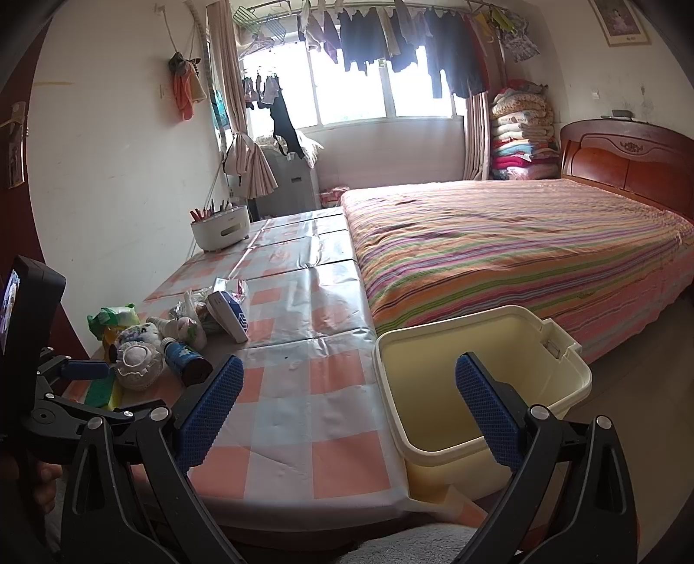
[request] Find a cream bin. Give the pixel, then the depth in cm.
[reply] x=428, y=383, 31.9cm
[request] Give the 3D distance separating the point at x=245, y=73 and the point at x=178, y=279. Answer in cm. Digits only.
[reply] 186.0
